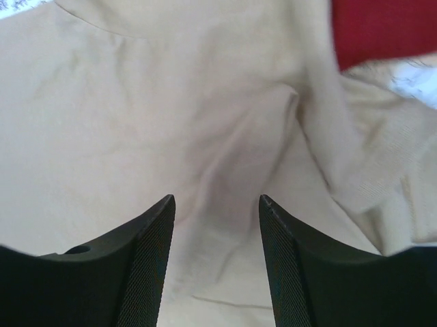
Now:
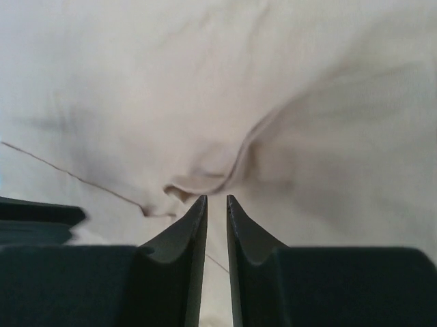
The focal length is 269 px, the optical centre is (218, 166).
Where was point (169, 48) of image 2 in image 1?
[42, 101]
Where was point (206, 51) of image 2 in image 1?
[77, 96]
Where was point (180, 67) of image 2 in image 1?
[58, 116]
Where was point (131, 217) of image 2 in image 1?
hidden
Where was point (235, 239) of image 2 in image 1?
on the gripper
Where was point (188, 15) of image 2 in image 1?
[50, 68]
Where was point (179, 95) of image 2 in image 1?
[65, 142]
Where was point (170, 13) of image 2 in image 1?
[32, 69]
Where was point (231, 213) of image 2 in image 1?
on the gripper
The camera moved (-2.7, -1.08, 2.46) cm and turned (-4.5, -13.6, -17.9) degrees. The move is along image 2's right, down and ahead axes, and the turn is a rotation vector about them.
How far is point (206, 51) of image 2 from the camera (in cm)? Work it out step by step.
In image 1: (77, 96)
Lens distortion: small
Corrected for the turn = (77, 96) rotated by (4.5, 13.6, 17.9) degrees = (176, 51)
Parallax in x = 176 − 206 = -30 px
Pixels from centre = 176 − 218 = -42 px
Depth = (focal length × move right − pixels from centre × move ahead) ÷ parallax = (269 × (-2.7) − (-42) × 2.46) ÷ (-30) = (-726.3 − (-103.32)) ÷ (-30) = -622.98 ÷ (-30) = 20.8 cm
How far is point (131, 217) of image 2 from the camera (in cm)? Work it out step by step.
In image 1: hidden, so can't triangulate
Depth ≈ 28.3 cm
